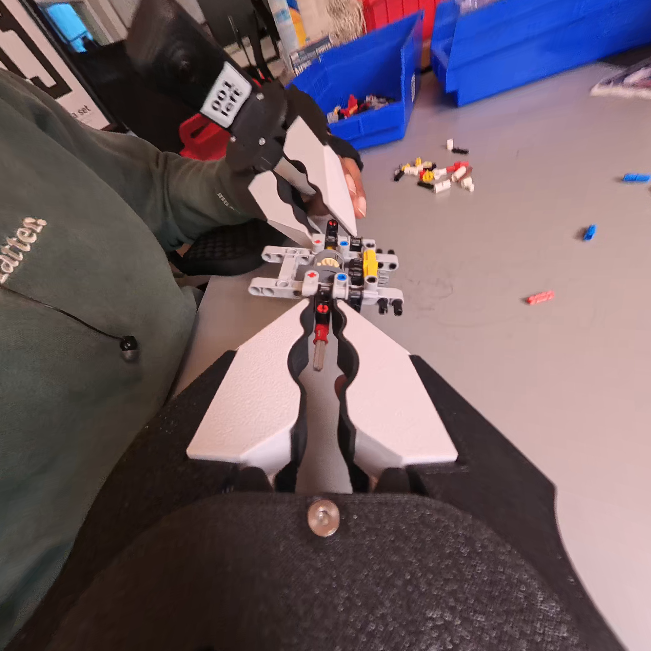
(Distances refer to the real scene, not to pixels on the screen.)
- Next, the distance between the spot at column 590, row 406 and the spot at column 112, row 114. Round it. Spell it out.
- thirty-eight inches
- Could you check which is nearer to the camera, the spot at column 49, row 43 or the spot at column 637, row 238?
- the spot at column 637, row 238
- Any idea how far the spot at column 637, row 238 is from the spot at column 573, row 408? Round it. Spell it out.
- six inches
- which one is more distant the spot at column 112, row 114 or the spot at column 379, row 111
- the spot at column 112, row 114
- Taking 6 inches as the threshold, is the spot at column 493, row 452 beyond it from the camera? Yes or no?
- no
